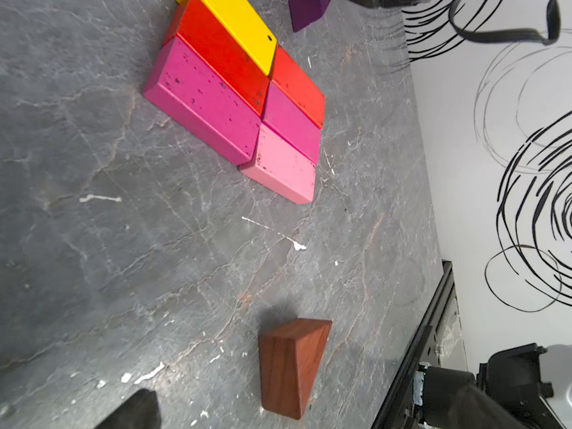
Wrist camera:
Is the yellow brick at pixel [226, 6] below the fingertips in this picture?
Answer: No
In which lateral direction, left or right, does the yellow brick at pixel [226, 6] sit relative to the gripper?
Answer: Left
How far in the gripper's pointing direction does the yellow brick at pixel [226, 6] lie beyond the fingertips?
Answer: 148 millimeters
